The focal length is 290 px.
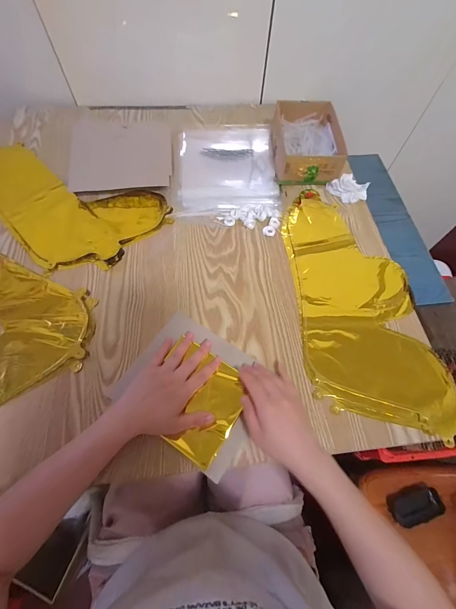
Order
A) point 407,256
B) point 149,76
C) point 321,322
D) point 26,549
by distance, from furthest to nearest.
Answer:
point 149,76 → point 407,256 → point 321,322 → point 26,549

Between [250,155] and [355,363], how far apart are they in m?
0.493

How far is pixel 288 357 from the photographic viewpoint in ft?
1.464

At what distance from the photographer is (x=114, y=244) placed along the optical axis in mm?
526

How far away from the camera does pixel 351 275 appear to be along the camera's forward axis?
517mm

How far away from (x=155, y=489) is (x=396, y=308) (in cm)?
50.4

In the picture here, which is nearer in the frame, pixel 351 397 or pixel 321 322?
pixel 351 397

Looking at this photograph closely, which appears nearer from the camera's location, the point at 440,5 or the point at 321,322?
the point at 321,322

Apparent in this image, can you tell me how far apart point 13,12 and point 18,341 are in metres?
1.097

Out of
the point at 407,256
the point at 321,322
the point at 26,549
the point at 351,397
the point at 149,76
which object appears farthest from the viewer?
the point at 149,76

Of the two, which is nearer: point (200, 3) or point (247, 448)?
point (247, 448)

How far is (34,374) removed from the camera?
41.7 centimetres

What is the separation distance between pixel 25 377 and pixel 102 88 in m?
0.710

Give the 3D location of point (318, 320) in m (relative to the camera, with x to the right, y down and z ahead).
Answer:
(0.150, 0.026, 0.476)

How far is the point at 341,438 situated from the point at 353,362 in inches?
4.40

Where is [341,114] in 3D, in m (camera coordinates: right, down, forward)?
(0.364, -0.609, 0.917)

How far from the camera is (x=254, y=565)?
0.360m

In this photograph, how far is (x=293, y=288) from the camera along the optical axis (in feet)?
1.652

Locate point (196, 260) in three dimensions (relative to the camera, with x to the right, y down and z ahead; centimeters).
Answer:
(-5.6, -8.0, 52.1)

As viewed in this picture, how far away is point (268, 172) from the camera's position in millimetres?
620

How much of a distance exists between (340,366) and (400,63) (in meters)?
0.868

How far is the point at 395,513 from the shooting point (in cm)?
64.4

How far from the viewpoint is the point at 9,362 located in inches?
16.69
